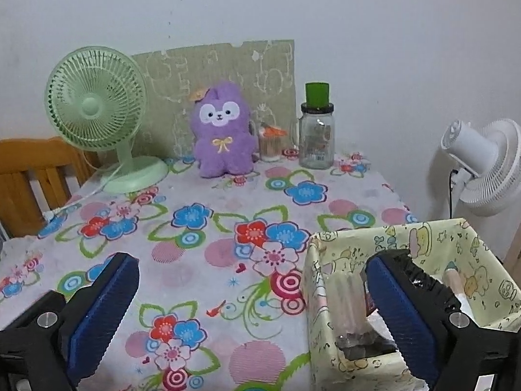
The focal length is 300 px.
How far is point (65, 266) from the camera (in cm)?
40.4
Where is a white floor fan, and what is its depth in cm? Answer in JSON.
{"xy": [496, 157], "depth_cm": 59.7}
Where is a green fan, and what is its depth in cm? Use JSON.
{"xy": [97, 89], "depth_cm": 48.9}
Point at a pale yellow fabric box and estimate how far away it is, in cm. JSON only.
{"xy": [439, 245], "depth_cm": 29.7}
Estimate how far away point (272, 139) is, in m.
0.686
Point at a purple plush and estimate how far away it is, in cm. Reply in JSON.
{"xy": [226, 144], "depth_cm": 64.2}
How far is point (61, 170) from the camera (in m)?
0.776
